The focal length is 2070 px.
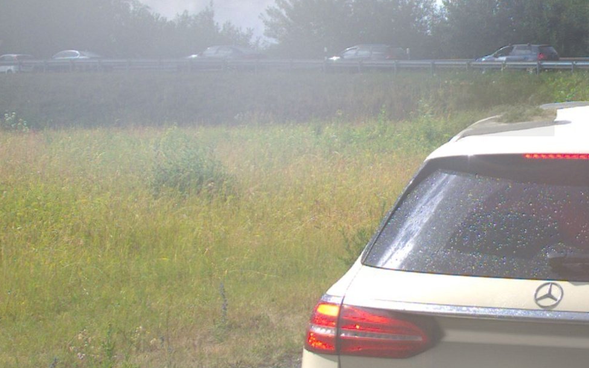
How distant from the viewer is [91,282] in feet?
52.5

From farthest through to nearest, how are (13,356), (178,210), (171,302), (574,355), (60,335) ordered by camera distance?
(178,210), (171,302), (60,335), (13,356), (574,355)

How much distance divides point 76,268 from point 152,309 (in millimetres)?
1006

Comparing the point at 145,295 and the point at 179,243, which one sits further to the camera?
the point at 179,243

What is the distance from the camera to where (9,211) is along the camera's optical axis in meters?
22.8

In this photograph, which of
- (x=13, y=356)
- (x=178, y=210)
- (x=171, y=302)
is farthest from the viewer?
(x=178, y=210)

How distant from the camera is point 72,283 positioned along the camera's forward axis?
15.8m

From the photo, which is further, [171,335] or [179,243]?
[179,243]

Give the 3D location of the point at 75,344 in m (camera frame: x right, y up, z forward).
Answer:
(-1.37, -0.99, 13.04)

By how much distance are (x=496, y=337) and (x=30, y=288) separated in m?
9.77

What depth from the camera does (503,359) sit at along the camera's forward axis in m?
5.53

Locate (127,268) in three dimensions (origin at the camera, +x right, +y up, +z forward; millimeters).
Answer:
(-1353, -682, 16845)

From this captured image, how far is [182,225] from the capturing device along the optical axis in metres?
21.3

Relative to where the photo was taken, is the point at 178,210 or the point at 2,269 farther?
the point at 178,210

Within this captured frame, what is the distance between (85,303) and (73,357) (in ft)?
9.16

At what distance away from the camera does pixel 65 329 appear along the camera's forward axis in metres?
13.8

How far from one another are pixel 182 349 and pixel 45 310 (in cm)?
218

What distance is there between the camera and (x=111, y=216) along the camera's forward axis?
2035 cm

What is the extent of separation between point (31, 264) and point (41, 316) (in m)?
2.82

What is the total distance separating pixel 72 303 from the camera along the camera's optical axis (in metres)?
15.1

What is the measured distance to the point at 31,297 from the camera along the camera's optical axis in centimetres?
1506

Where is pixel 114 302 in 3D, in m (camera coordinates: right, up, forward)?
(-1.32, -0.86, 15.20)

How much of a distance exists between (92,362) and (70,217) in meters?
8.87
